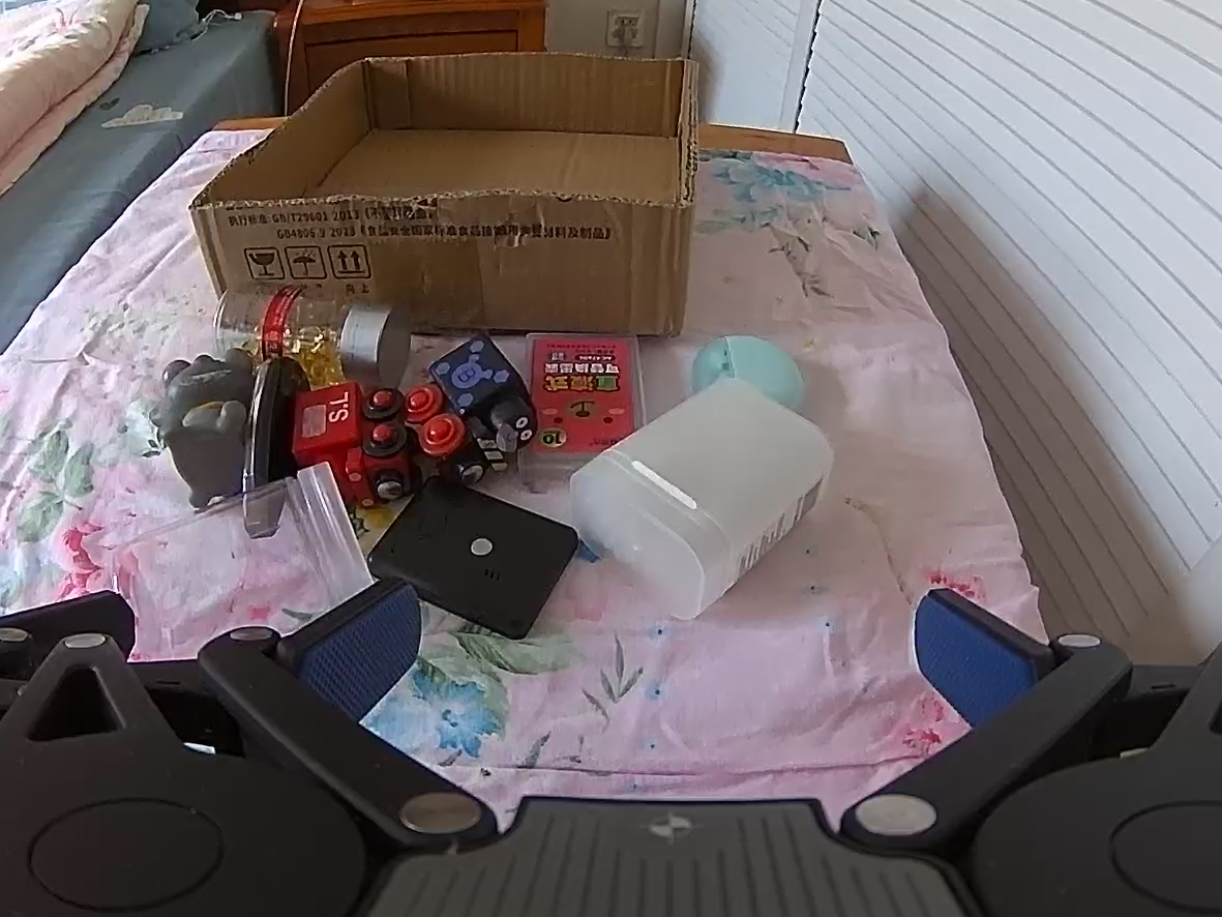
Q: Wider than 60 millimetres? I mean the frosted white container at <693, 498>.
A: yes
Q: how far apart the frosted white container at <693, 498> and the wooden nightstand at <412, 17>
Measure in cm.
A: Around 117.9 centimetres.
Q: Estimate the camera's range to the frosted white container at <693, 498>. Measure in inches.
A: 10.3 inches.
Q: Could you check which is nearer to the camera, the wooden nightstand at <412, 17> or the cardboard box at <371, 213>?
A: That's the cardboard box.
